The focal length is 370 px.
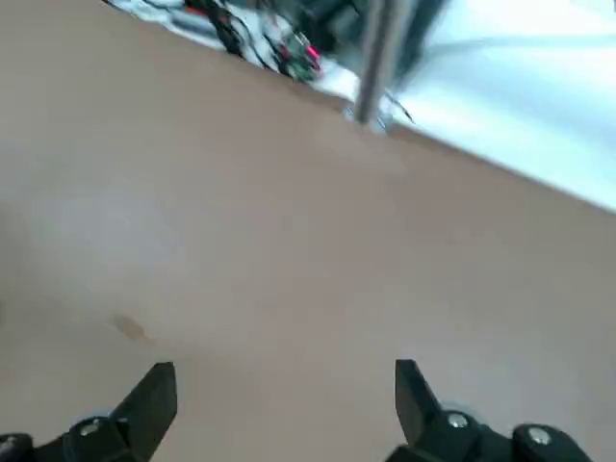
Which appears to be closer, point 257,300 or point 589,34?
point 257,300

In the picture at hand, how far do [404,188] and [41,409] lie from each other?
600 mm

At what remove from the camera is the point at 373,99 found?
560mm

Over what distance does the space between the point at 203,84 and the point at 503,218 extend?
0.551 metres

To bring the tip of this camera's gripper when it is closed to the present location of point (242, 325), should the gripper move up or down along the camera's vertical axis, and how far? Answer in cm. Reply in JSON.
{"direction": "down", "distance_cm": 7.7}

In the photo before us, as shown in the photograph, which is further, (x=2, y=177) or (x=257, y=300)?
(x=2, y=177)

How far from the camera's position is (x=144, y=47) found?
0.683m

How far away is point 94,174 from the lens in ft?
1.968

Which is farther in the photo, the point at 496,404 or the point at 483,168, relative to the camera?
the point at 483,168

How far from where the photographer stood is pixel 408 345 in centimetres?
51.7

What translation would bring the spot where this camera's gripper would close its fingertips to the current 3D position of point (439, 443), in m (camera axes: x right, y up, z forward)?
(0.039, 0.005, -0.068)

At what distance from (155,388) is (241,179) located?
49.9 cm

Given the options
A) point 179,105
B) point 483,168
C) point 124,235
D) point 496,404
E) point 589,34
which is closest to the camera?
point 496,404

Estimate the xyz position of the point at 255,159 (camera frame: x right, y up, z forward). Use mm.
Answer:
(-88, 120, 609)

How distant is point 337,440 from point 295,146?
43.7cm

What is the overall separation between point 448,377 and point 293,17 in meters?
0.655

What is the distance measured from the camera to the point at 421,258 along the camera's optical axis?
0.556m

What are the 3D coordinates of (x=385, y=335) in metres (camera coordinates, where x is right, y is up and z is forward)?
(0.106, -0.144, 0.521)

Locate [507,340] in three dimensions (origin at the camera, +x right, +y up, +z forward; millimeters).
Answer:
(278, -151, 519)

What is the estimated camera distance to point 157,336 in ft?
1.707

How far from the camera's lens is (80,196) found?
588mm

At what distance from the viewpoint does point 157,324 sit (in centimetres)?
52.5

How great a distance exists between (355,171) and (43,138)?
0.525 meters

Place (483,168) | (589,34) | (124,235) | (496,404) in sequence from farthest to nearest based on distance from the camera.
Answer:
(589,34), (483,168), (124,235), (496,404)

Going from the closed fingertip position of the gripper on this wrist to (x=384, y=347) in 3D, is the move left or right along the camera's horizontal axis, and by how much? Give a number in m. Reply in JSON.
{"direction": "right", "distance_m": 0.113}

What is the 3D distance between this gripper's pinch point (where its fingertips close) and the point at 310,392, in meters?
0.377

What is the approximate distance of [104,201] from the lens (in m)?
0.585
